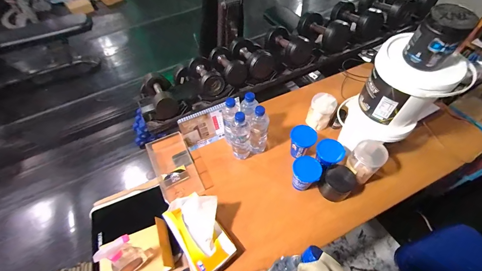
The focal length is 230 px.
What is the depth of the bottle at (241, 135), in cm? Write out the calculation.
Endpoints: (241, 111), (241, 159)
Physical span: about 16.7 cm
Span in pixels = 159 - 111 = 48 px
Depth = focal length * physical span / span in pixels = 230 * 16.7 / 48 = 80.0 cm
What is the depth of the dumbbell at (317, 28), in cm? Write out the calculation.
Endpoints: (298, 23), (347, 42)
Physical span: about 27.4 cm
Span in pixels = sqrt((347 - 298)^2 + (42 - 23)^2) = 53 px
Depth = focal length * physical span / span in pixels = 230 * 27.4 / 53 = 118.9 cm
